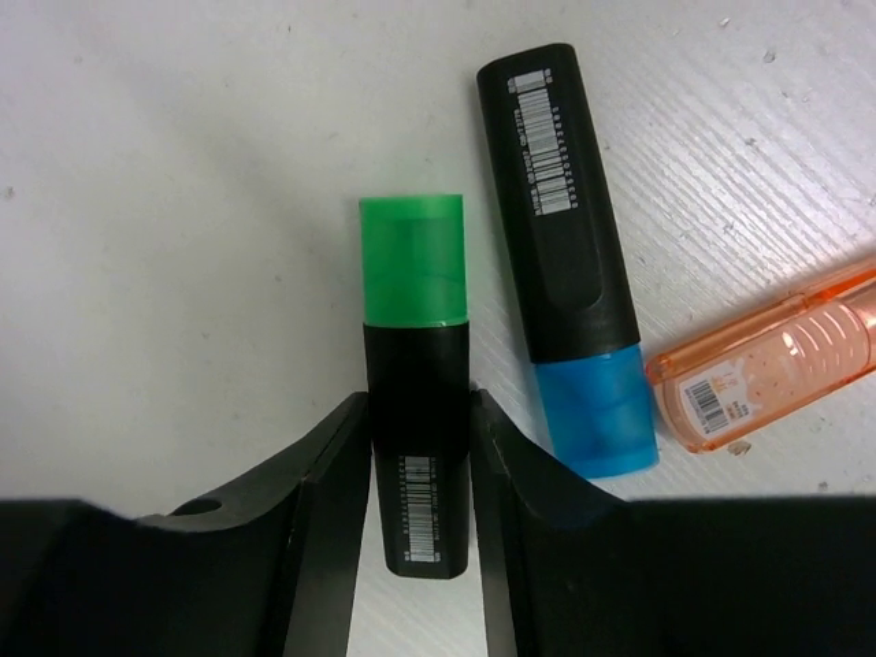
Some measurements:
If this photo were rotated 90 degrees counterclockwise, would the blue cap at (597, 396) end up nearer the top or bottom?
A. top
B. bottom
A. top
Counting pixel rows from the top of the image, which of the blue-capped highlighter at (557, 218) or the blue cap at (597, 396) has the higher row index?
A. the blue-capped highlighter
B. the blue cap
B. the blue cap
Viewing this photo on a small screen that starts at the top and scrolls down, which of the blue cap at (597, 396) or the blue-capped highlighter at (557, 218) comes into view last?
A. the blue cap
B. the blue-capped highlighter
A. the blue cap
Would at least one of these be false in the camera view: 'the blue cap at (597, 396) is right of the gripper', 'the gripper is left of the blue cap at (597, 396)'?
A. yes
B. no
B. no
